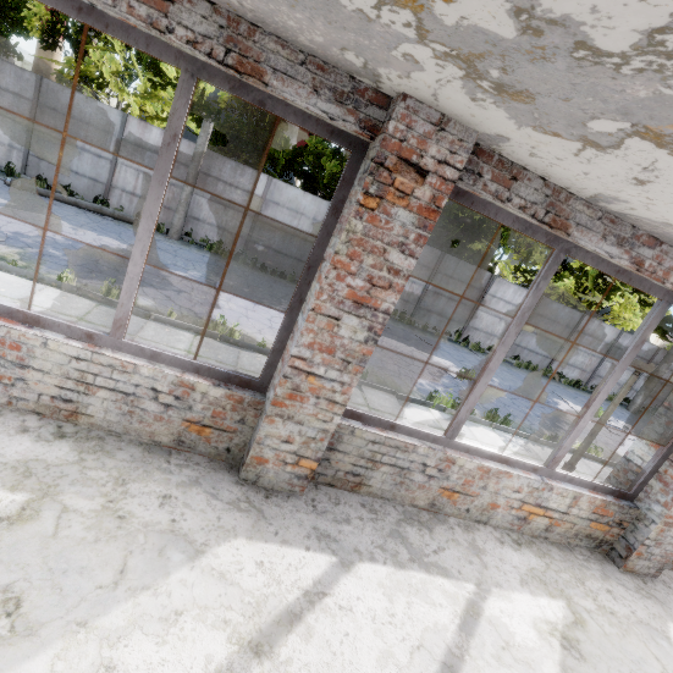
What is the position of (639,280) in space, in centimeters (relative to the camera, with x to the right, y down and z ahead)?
(273, -51, 366)

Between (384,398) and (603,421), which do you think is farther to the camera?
(384,398)

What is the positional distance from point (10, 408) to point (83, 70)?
21700 mm

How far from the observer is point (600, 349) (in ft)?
73.5

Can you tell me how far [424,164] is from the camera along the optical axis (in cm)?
264

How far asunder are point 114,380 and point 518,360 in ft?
68.2

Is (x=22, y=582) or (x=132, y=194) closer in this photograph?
(x=22, y=582)

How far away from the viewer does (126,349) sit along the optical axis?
3.08 metres

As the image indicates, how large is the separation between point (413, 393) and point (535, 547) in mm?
6361

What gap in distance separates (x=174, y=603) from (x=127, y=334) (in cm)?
598

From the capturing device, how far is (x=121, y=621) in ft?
6.86

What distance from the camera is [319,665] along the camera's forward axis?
2346 mm

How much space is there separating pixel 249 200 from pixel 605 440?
1638 centimetres

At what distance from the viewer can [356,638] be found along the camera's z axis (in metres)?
2.59

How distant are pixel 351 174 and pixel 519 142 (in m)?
1.12

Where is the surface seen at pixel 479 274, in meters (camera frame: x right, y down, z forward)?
(6.95, -3.08, 19.41)

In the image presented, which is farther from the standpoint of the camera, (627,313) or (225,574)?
(627,313)

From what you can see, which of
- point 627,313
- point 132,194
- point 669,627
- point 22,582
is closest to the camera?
point 22,582

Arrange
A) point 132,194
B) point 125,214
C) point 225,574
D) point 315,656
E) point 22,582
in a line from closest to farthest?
point 22,582, point 315,656, point 225,574, point 125,214, point 132,194

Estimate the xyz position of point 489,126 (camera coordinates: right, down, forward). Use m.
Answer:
(0.95, -1.31, 2.44)

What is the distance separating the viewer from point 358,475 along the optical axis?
382 centimetres

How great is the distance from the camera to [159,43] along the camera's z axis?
2374mm

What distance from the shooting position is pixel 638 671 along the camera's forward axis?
11.2 ft
